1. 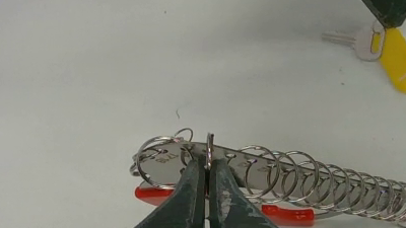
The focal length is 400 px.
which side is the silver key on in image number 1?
Right

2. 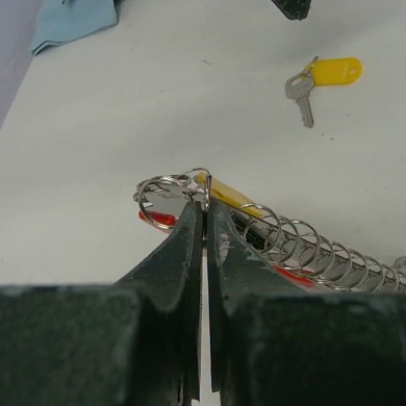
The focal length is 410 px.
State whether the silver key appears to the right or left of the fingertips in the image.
Right

